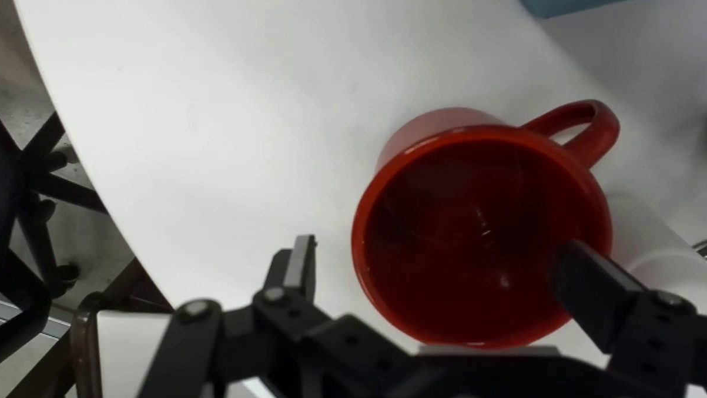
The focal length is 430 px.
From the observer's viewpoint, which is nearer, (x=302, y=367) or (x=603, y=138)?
(x=302, y=367)

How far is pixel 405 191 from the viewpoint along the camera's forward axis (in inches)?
8.98

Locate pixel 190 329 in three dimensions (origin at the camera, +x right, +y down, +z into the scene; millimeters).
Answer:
(-37, 30, 98)

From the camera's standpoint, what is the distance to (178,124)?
0.784 ft

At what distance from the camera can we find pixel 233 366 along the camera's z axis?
107 millimetres

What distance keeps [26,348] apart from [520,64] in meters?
1.536

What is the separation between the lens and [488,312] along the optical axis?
0.588 feet

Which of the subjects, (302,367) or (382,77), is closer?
(302,367)

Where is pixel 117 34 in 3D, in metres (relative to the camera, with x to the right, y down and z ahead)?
(-0.123, -0.086, 0.225)

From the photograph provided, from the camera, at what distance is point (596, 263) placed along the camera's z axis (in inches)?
5.40

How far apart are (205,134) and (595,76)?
201 millimetres

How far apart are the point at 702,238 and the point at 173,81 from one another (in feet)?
0.956

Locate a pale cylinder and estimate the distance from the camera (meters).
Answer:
(655,243), 0.184 meters

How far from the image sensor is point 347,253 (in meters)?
0.256

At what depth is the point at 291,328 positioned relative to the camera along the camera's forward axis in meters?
0.102

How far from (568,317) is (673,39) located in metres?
0.138

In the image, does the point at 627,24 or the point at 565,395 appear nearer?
the point at 565,395

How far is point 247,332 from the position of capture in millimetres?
108
